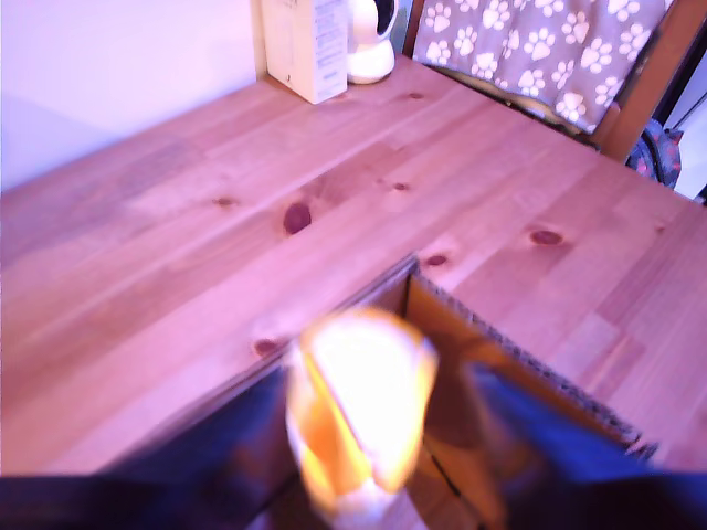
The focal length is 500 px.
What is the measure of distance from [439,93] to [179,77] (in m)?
0.302

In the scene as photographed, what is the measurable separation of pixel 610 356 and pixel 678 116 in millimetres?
851

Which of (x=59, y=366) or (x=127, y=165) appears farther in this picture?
(x=127, y=165)

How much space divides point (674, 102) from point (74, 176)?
1.005 metres

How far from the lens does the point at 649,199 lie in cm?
50.0

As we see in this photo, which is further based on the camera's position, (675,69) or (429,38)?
(429,38)

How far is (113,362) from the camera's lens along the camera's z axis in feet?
1.199

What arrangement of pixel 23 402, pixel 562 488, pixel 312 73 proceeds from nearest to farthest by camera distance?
pixel 562 488 < pixel 23 402 < pixel 312 73

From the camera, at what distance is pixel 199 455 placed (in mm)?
84

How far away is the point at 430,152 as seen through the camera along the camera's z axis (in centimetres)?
53.8

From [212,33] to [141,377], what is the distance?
37.6cm

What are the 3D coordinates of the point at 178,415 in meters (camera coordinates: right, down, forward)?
(-0.121, 0.100, 0.340)

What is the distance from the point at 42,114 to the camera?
0.467 metres

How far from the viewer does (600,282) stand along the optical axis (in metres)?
0.428

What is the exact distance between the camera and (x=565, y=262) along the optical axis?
0.442 m

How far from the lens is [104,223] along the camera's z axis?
0.456 meters

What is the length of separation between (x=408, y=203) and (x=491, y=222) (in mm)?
80

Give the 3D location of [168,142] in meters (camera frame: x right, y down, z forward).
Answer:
(-0.202, -0.136, 0.536)

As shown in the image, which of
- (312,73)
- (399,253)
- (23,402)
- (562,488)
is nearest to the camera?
(562,488)

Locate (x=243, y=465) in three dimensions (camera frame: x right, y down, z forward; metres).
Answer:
(-0.021, 0.037, 0.094)

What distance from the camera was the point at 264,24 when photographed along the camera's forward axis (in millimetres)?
565

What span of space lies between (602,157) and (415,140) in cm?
20.2

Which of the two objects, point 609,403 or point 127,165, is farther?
point 127,165
